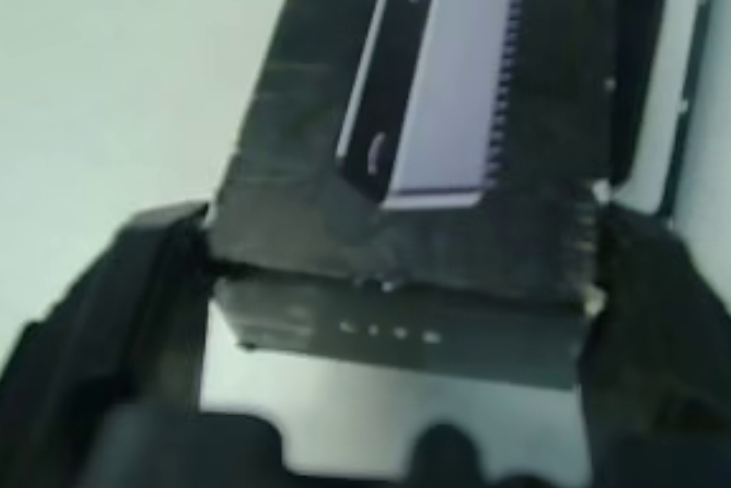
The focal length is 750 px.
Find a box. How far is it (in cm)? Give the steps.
Location: (414, 186)
Edge pixels: (260, 79), (609, 103)
Span in pixels = √((609 − 260)² + (103 − 79)²) = 350 px
True span ≈ 5.2 cm
Distance from the camera = focal length × true span ÷ span in pixels = 750 × 5.2 ÷ 350 = 11.1 cm
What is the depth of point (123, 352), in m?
0.08
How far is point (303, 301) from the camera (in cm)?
10.3
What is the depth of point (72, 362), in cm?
7.7
